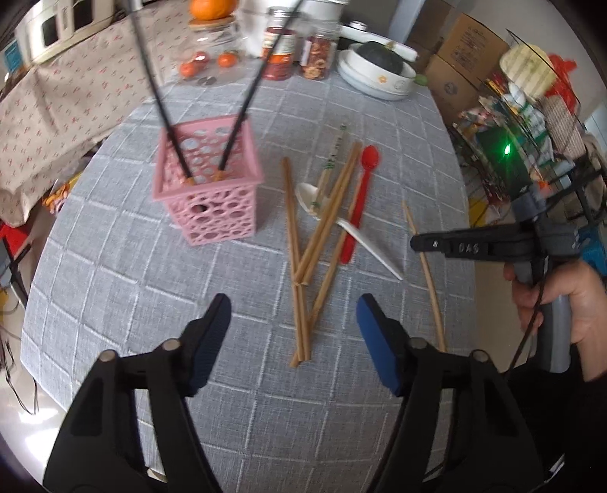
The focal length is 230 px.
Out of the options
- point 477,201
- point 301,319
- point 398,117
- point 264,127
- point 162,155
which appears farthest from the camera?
point 477,201

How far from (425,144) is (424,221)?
18.6 centimetres

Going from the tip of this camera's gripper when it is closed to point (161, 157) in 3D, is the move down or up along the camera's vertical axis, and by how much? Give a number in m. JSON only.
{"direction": "up", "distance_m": 0.096}

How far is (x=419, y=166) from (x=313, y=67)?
0.903 feet

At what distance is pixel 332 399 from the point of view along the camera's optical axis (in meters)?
0.19

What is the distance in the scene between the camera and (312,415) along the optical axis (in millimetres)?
179

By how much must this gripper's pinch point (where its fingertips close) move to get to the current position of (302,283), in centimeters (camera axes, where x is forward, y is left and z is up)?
(9.5, -1.0, -0.8)

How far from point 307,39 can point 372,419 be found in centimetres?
58.2

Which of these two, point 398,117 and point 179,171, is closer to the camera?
point 179,171

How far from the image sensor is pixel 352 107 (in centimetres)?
36.4

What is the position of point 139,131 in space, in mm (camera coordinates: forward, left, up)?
(273, 237, 166)

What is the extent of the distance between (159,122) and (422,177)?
0.42 m

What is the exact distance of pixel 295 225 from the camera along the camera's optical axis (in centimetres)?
25.1

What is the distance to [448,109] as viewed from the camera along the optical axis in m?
0.83

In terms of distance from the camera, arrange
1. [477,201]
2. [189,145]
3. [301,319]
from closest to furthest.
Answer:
[189,145], [301,319], [477,201]

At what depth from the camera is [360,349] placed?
0.21 m

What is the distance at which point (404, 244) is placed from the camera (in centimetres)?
27.0

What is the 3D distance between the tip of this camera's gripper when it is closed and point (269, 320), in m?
0.10

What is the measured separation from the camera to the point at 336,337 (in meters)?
0.21

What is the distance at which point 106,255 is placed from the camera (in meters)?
0.20

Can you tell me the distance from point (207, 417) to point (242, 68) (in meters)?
0.56

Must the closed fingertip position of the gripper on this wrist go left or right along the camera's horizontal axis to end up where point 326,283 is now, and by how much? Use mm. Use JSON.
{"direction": "right", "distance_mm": 34}

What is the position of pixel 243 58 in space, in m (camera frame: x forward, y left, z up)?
(0.368, 0.103, 0.372)

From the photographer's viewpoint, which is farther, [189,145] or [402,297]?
[402,297]

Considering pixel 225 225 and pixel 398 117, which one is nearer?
pixel 225 225

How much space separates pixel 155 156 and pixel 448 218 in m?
0.43

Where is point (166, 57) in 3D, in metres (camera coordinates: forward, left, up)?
(0.390, 0.323, 0.463)
